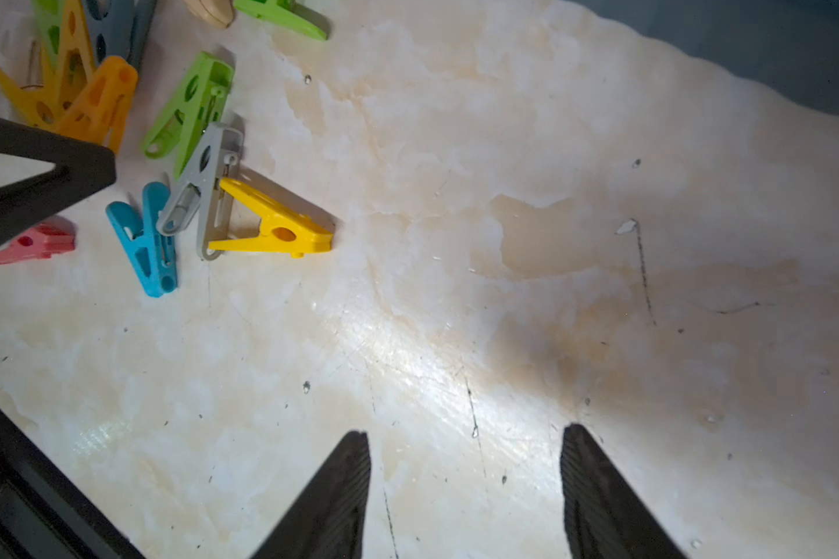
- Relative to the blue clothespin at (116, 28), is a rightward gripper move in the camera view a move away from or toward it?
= away from
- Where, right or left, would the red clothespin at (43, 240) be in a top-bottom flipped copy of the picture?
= left
